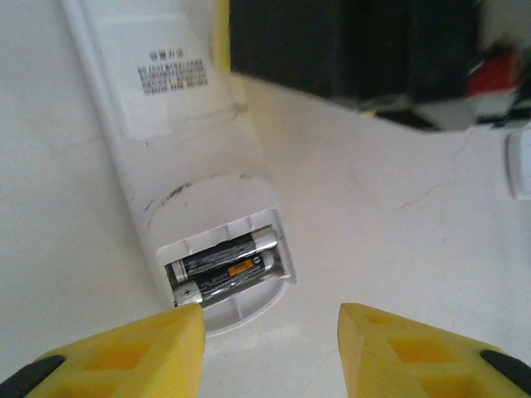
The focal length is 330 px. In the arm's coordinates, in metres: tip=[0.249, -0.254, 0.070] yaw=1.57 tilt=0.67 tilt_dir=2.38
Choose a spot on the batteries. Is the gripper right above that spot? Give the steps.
Batteries: pixel (227, 269)
Spot straight below the gripper: (228, 292)
Gap right in the image ≈ 0.000 m
Gap up in the image ≈ 0.009 m
Image right, in the arm's axes = (cos(yaw), sin(yaw)) = (cos(1.57), sin(1.57)) = (0.001, 1.000)
Image up, in the arm's axes = (-sin(yaw), cos(yaw)) = (-1.000, 0.001)
Move = gap right × image right + gap up × image up = 0.000 × (0.001, 1.000) + 0.009 × (-1.000, 0.001) = (-0.009, 0.000) m
Target = tip + move = (0.249, -0.254) + (-0.009, 0.000) = (0.240, -0.254) m
Distance to move = √((-0.009)² + 0.000²) = 0.009 m
Lined up (within 0.02 m)? 0.009 < 0.02, so yes
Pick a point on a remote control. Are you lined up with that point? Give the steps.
Remote control: pixel (191, 166)
Spot straight below the gripper: (228, 292)
Gap right in the image ≈ -0.013 m
Gap up in the image ≈ 0.047 m
Image right, in the arm's axes = (cos(yaw), sin(yaw)) = (cos(1.57), sin(1.57)) = (0.001, 1.000)
Image up, in the arm's axes = (-sin(yaw), cos(yaw)) = (-1.000, 0.001)
Move = gap right × image right + gap up × image up = -0.013 × (0.001, 1.000) + 0.047 × (-1.000, 0.001) = (-0.047, -0.013) m
Target = tip + move = (0.249, -0.254) + (-0.047, -0.013) = (0.202, -0.267) m
Distance to move = √((-0.047)² + (-0.013)²) = 0.049 m
Lined up (within 0.02 m)? 0.049 ≥ 0.02, so no
